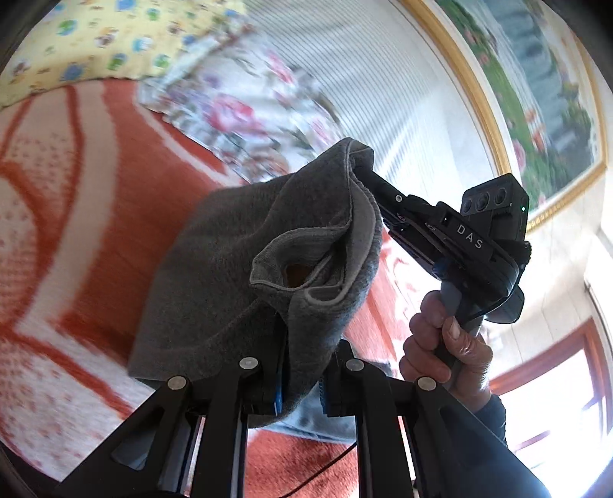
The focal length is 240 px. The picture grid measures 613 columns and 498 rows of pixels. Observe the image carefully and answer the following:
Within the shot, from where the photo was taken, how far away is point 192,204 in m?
0.277

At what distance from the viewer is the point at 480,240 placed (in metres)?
0.124

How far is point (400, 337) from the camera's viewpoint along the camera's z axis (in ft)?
2.048

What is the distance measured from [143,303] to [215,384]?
0.176 metres

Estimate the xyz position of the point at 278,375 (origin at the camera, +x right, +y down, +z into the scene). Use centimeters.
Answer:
(-0.8, 4.1, 7.6)

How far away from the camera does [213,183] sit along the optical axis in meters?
0.312

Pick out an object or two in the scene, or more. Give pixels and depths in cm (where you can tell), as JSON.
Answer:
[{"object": "orange-and-white blanket", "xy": [76, 236]}, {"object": "yellow pillow", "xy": [96, 38]}, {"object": "grey pants", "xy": [238, 268]}, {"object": "floral cloth", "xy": [245, 107], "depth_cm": 32.6}]

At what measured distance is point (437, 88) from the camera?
1.385ft

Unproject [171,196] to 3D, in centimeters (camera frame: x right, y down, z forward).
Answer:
(-16.2, -7.7, 25.5)

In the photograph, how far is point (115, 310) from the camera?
16.3 cm

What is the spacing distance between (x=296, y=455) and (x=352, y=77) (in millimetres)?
706

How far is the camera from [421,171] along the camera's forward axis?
1.899ft

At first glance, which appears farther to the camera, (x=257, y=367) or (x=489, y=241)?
(x=489, y=241)

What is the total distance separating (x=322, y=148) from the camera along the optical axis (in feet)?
1.455

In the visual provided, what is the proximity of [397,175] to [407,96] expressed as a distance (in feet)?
0.749

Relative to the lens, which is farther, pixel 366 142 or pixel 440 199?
pixel 440 199

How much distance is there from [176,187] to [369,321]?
474 mm
